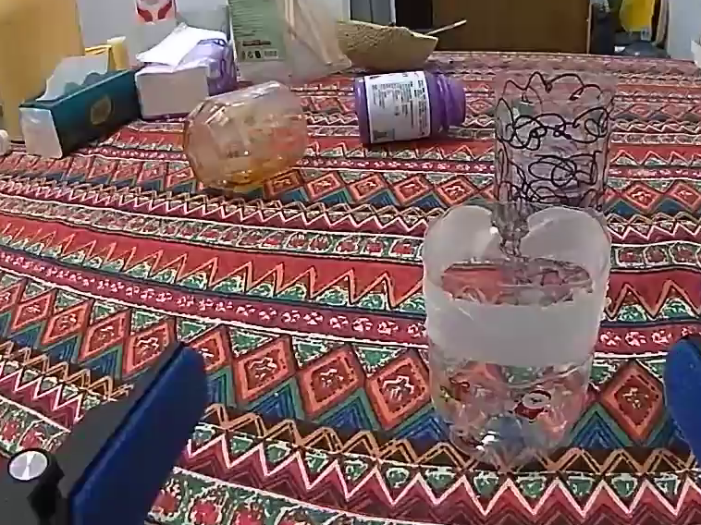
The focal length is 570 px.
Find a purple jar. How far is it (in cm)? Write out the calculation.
Position in the image: (401, 106)
Edges: (356, 112), (464, 97)
Apparent size = sqrt((464 - 356)**2 + (112 - 97)**2) = 109 px
True size ~ 9.9 cm
Distance from the camera = focal length * true size / apparent size = 570 * 9.9 / 109 = 51.8 cm
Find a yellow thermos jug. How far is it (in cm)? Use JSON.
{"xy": [31, 18], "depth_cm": 55.9}
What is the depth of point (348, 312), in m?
0.306
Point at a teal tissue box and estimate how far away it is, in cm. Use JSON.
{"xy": [82, 115], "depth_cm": 56.0}
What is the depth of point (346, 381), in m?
0.256
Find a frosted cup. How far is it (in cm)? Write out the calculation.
Position in the image: (510, 323)
Edges: (427, 336), (595, 339)
Apparent size = sqrt((595 - 427)**2 + (339 - 336)**2) = 168 px
True size ~ 5.6 cm
Distance from the camera = focal length * true size / apparent size = 570 * 5.6 / 168 = 19.0 cm
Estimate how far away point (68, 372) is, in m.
0.250
